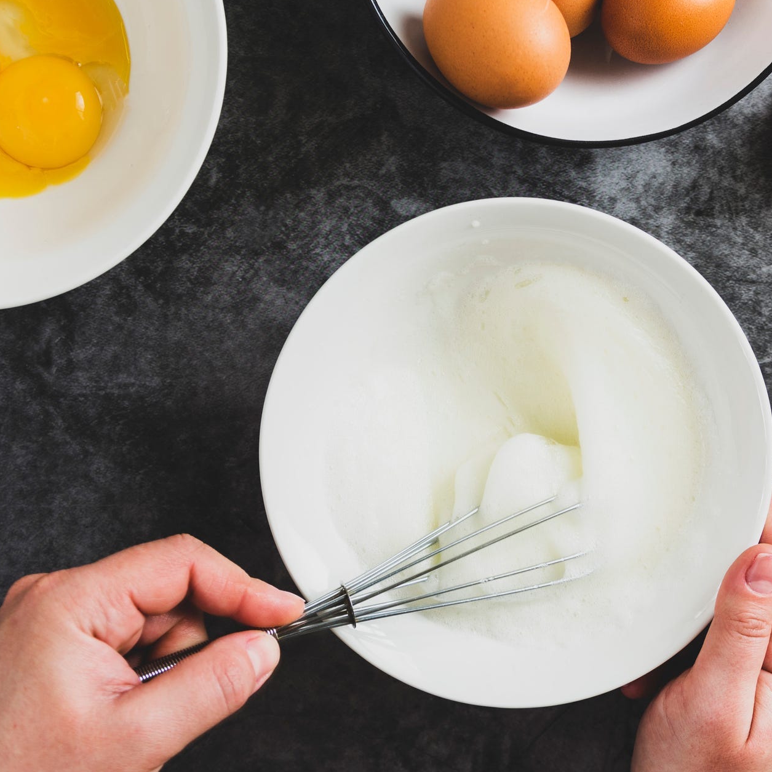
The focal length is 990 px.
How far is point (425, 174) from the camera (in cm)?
38.7
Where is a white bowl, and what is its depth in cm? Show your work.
Pixel: (344, 348)
Opposite edges: (302, 314), (720, 578)
Apparent size = √((720 - 302)² + (578 - 314)²) = 494 px
Actual size ≈ 17.1 cm
Depth = focal length × actual size / apparent size = 990 × 17.1 / 494 = 34.3 cm
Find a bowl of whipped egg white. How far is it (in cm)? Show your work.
Pixel: (514, 432)
Opposite edges: (312, 299), (720, 581)
Apparent size = √((720 - 312)² + (581 - 299)²) = 496 px
Actual size ≈ 17.8 cm
Depth = focal length × actual size / apparent size = 990 × 17.8 / 496 = 35.5 cm
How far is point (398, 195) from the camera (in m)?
0.39
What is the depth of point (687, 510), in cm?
35.6
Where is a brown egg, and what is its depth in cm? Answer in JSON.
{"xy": [497, 37], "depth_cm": 32.6}
